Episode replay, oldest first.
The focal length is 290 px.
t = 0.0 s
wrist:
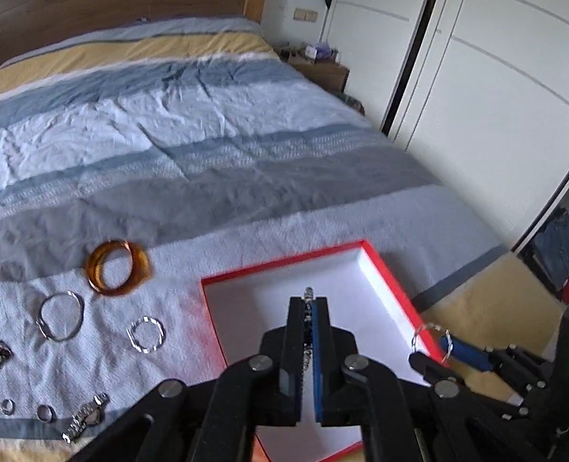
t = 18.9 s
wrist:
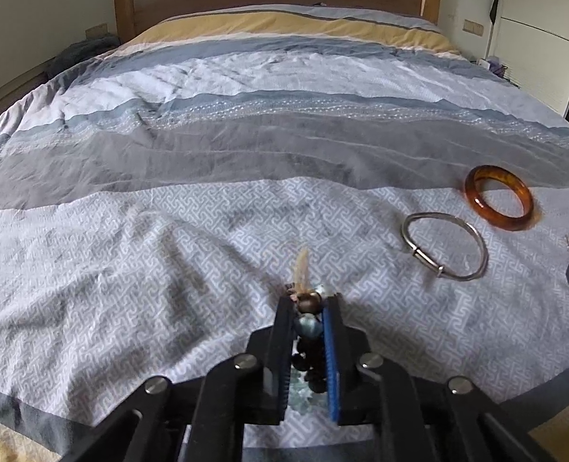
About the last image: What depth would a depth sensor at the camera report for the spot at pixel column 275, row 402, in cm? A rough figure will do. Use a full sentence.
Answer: The z-distance from the camera to the spot at pixel column 275, row 402 is 7 centimeters.
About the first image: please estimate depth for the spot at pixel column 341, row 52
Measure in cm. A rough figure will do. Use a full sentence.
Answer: The spot at pixel column 341, row 52 is at a depth of 157 centimeters.
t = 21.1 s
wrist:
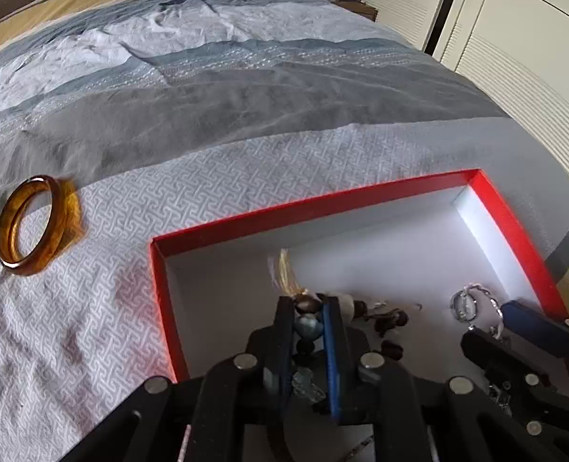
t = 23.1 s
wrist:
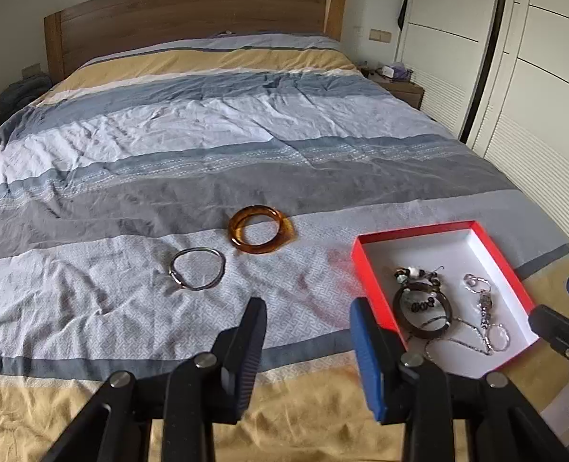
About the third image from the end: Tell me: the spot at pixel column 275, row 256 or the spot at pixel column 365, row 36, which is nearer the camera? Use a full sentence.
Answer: For the spot at pixel column 275, row 256 versus the spot at pixel column 365, row 36, closer to the camera is the spot at pixel column 275, row 256.
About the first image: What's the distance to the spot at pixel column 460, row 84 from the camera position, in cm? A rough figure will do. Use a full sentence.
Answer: The spot at pixel column 460, row 84 lies at roughly 96 centimeters from the camera.
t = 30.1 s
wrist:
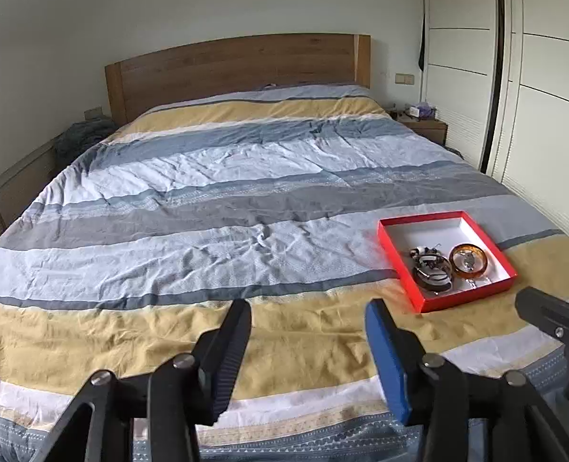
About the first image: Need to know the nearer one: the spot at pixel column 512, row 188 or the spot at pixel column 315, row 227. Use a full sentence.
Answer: Comparing the spot at pixel column 512, row 188 with the spot at pixel column 315, row 227, the nearer to the camera is the spot at pixel column 315, row 227.
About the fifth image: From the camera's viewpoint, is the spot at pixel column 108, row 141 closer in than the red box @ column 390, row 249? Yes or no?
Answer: no
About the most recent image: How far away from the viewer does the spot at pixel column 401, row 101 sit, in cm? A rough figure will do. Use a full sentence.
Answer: The distance between the lens and the spot at pixel column 401, row 101 is 200 centimeters.
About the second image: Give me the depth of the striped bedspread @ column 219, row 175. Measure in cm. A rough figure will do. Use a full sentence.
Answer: The image puts the striped bedspread @ column 219, row 175 at a depth of 23 centimeters.
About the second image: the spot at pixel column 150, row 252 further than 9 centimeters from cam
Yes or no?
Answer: yes
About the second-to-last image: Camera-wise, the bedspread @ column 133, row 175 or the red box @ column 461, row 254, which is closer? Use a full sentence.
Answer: Of the bedspread @ column 133, row 175 and the red box @ column 461, row 254, the one in front from the camera's view is the red box.
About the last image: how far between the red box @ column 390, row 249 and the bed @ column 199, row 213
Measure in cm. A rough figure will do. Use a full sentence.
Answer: The distance separating the red box @ column 390, row 249 and the bed @ column 199, row 213 is roughly 43 centimeters.
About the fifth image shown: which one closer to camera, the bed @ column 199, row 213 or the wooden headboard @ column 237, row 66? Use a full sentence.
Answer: Of the bed @ column 199, row 213 and the wooden headboard @ column 237, row 66, the lower depth value goes to the bed.
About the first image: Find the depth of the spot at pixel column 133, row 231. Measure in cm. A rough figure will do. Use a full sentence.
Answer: The spot at pixel column 133, row 231 appears at a camera distance of 35 centimeters.
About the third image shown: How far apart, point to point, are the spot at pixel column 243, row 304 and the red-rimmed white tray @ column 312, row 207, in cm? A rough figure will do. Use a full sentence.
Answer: Taking depth into account, the spot at pixel column 243, row 304 and the red-rimmed white tray @ column 312, row 207 are 6 centimeters apart.
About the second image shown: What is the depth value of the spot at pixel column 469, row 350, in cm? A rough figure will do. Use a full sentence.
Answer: The estimated depth of the spot at pixel column 469, row 350 from the camera is 12 centimeters.
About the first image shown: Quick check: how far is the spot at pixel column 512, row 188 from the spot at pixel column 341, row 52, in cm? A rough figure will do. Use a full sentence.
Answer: The real-world distance between the spot at pixel column 512, row 188 and the spot at pixel column 341, row 52 is approximately 131 centimeters.
